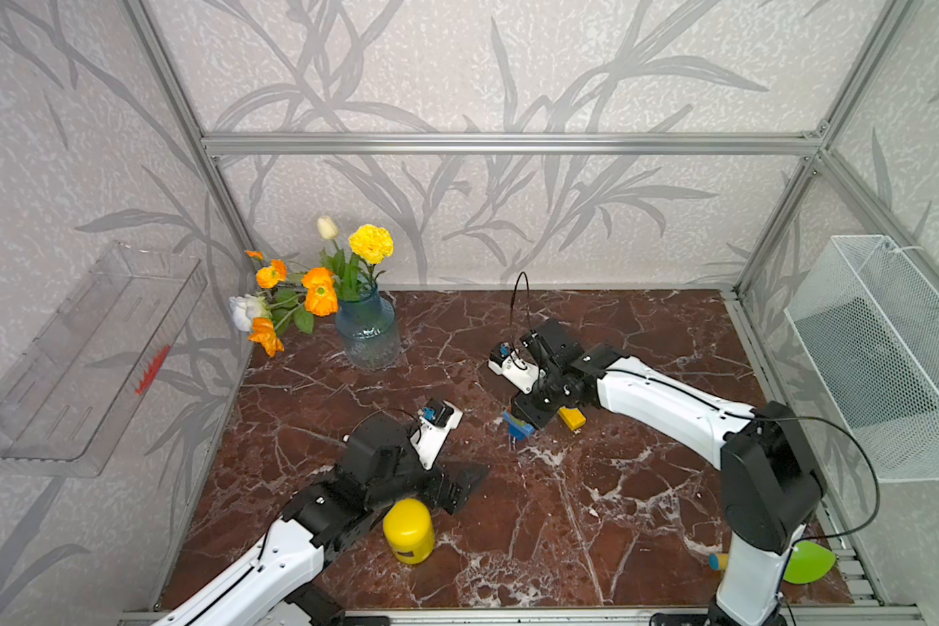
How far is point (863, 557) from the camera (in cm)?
87.6
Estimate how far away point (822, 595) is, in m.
0.801
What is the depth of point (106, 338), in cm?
75.8
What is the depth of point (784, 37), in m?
0.845
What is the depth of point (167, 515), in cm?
89.6
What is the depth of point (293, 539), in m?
0.538
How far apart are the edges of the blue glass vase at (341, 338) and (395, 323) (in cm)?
11.1
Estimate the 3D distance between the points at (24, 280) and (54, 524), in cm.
32.5
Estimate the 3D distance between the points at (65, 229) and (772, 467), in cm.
93.5
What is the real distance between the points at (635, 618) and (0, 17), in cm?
117.0
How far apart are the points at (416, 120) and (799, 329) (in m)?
0.797
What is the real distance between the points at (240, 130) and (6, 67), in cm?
38.1
